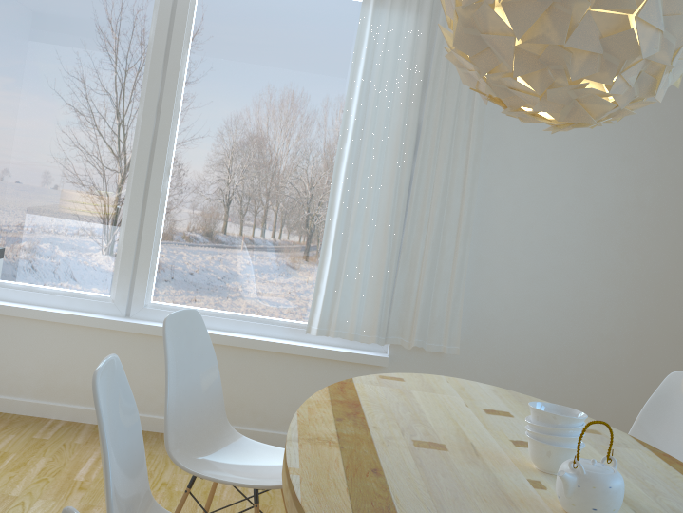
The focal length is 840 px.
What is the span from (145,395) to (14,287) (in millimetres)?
875

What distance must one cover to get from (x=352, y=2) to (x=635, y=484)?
2.96m

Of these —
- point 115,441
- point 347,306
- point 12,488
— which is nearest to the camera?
point 115,441

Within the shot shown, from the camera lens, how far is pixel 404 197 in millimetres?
4254

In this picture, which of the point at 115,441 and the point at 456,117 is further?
the point at 456,117

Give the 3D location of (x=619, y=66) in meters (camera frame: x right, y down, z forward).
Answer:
(0.61, -0.42, 1.82)

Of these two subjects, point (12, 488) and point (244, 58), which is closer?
point (12, 488)

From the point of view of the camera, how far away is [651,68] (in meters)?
1.87

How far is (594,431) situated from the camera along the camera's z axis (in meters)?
2.70

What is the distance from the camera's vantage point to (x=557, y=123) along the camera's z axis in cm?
213

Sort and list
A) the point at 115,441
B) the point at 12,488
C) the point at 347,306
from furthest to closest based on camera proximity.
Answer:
the point at 347,306 > the point at 12,488 > the point at 115,441

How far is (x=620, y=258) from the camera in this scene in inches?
176

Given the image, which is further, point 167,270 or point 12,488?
point 167,270

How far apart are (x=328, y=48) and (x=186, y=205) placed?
111 cm

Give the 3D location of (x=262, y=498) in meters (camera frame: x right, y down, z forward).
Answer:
(-0.34, 1.03, 3.72)

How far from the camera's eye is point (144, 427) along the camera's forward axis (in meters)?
4.37

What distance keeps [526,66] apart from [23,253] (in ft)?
10.7

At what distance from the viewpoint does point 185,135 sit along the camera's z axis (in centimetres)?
435

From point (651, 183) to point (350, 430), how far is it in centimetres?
281

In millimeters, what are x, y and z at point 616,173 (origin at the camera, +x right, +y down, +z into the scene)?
(1452, -440, 4423)

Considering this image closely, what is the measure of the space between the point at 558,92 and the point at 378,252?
7.98 ft

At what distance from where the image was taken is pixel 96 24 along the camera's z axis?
427 centimetres

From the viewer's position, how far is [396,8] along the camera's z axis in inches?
165
